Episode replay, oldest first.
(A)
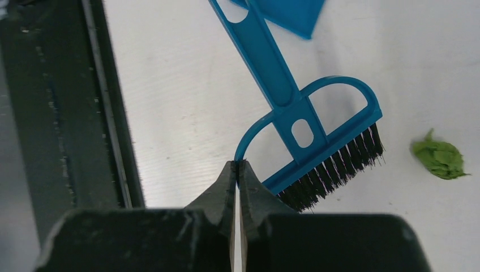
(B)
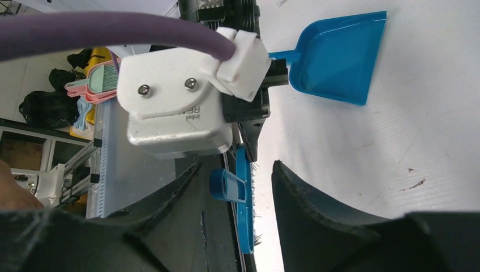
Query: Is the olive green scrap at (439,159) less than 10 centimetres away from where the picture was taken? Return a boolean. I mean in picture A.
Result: false
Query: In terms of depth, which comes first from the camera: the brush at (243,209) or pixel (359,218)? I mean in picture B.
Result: pixel (359,218)
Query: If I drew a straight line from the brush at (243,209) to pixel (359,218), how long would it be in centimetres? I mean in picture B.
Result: 15.5 centimetres
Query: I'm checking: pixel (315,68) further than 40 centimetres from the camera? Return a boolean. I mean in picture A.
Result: false
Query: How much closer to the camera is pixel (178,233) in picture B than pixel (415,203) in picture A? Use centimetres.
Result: 14.1 centimetres
